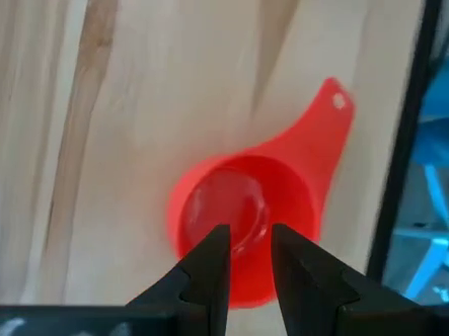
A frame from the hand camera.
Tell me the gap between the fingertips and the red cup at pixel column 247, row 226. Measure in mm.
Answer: About 104 millimeters.
